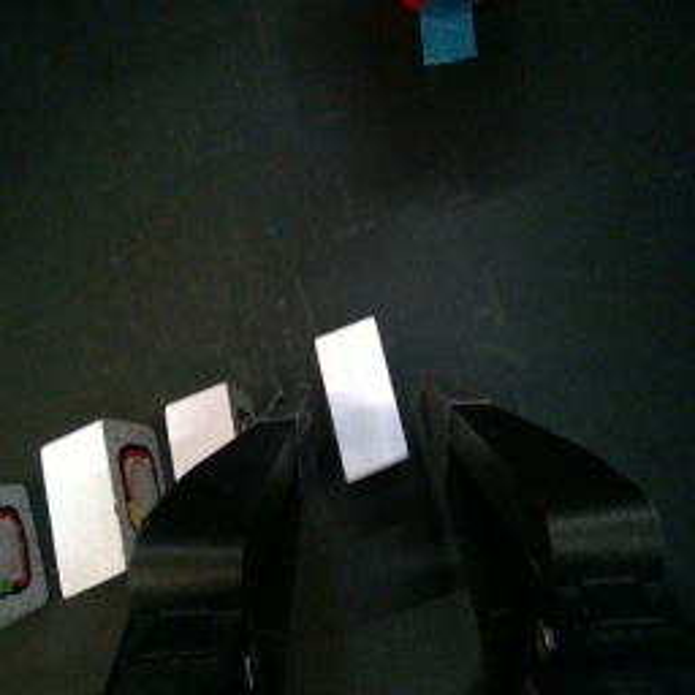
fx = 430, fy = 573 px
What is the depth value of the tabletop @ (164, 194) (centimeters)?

19.0 cm

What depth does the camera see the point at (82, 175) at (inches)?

7.5 in

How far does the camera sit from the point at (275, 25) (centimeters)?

20.2 cm

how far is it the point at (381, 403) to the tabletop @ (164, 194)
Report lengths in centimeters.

12.4 cm

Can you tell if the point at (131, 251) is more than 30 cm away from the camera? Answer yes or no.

no

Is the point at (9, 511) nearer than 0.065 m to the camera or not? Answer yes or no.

no

